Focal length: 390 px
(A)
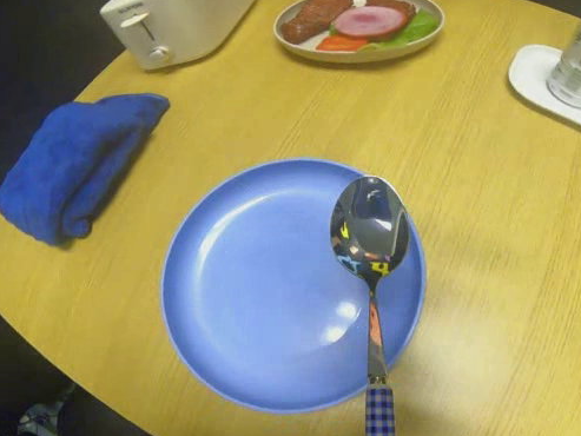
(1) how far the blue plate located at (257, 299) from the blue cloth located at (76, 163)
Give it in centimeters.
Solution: About 25.8 cm
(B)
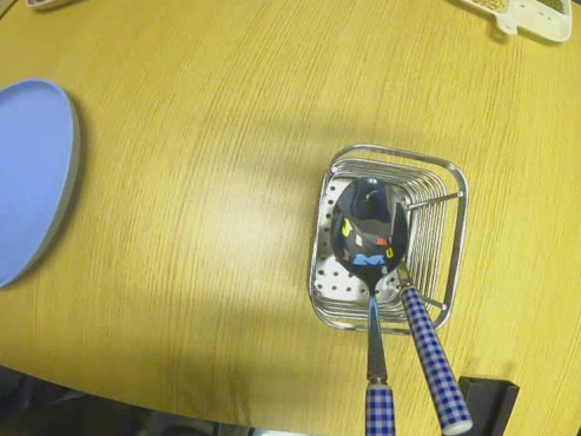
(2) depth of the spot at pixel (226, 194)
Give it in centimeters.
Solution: About 29.8 cm
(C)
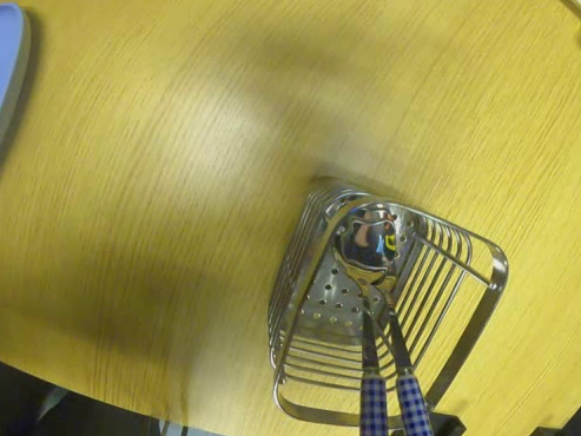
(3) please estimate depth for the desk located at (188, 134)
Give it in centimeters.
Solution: About 22.4 cm
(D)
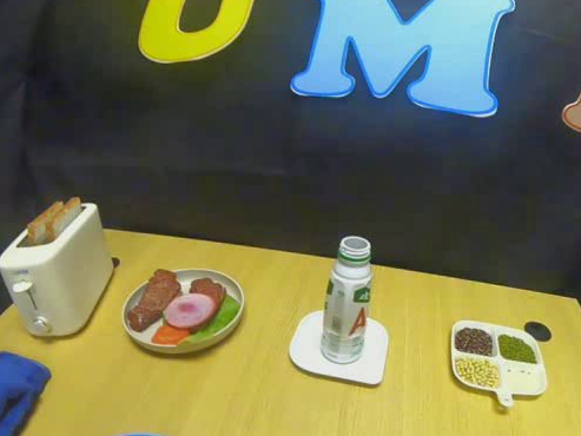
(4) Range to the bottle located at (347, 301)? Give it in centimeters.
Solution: About 45.4 cm
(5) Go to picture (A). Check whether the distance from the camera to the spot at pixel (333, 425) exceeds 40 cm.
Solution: No
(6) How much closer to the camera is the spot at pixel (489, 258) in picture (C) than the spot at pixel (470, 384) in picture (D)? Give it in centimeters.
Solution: 18.8 cm
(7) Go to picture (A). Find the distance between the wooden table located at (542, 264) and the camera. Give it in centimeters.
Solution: About 26.1 cm
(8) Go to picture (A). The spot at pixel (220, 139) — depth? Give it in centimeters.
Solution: About 40.5 cm
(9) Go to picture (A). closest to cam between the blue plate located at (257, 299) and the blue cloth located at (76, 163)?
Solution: The blue plate
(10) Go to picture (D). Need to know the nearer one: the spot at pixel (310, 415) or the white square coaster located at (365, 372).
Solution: The spot at pixel (310, 415)
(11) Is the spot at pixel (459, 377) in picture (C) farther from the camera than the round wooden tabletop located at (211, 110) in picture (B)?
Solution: No
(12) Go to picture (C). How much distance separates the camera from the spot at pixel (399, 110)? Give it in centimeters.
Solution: About 22.6 cm
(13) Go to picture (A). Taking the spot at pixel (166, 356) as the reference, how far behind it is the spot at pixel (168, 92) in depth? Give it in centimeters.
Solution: About 17.1 cm
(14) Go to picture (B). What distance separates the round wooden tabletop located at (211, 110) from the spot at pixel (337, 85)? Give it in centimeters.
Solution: About 10.4 cm
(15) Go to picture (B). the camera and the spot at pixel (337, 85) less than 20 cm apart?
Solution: No
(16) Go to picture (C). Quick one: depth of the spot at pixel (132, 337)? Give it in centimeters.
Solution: About 24.1 cm
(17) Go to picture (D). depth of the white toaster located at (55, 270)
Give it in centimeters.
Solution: About 52.0 cm
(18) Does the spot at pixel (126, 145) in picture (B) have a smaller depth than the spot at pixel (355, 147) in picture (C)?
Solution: No
